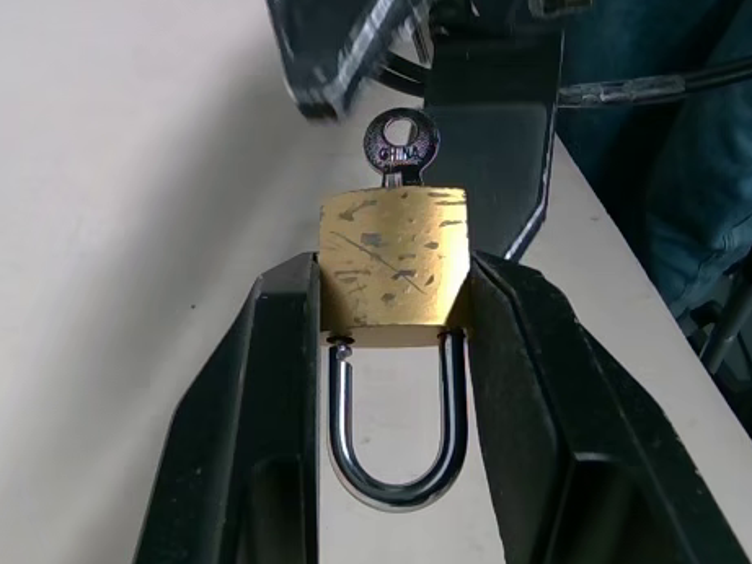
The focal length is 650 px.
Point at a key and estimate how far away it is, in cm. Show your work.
Pixel: (402, 149)
Edges: (364, 147), (437, 147)
Size in the image = 437 - 364 = 73 px
Actual size: about 1.2 cm
Depth = focal length * actual size / size in the image = 650 * 1.2 / 73 = 10.7 cm
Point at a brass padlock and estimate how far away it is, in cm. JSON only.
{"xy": [395, 255], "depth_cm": 9.4}
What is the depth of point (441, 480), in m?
0.086
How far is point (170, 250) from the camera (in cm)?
21.7
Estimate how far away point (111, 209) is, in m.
0.224
